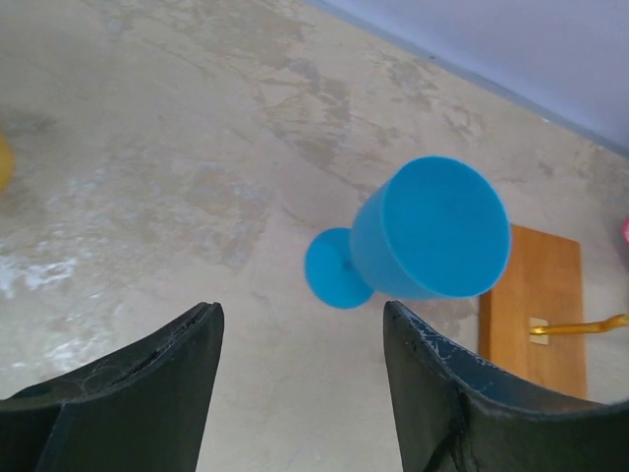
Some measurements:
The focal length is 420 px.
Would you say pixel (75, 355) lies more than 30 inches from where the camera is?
no
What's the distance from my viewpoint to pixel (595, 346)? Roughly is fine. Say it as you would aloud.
eighteen inches
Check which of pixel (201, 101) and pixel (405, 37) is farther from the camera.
pixel (405, 37)
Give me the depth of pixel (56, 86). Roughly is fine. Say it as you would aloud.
fourteen inches
